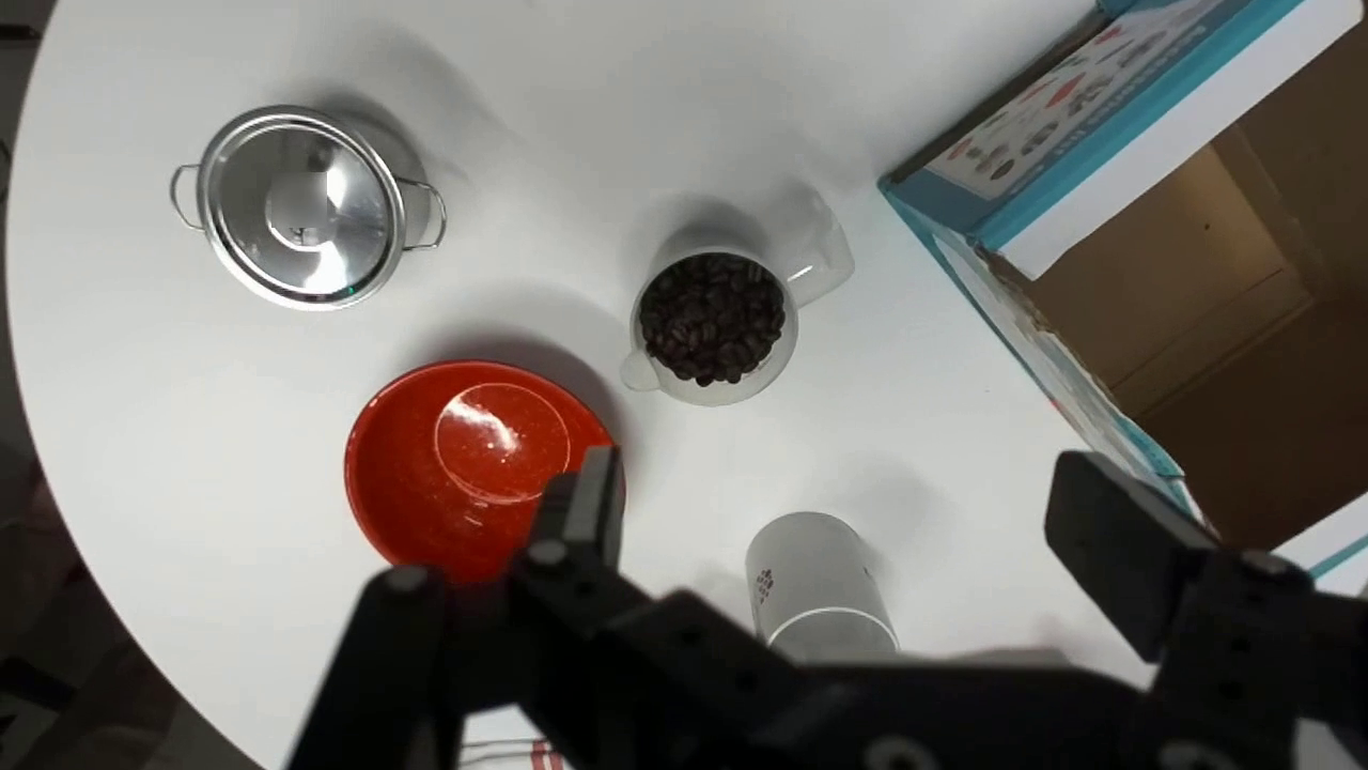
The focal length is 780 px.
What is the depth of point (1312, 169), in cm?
38.3
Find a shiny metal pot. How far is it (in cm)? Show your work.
Pixel: (311, 206)
Edges: (233, 273), (391, 133)
Size in the image = sqrt((391 - 233)**2 + (273 - 133)**2) = 211 px
Actual size ~ 11.1 cm
Depth = focal length * actual size / size in the image = 780 * 11.1 / 211 = 41.0 cm
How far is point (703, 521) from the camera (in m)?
0.55
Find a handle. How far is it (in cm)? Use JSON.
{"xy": [173, 174], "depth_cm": 43.5}
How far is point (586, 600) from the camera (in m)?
0.11
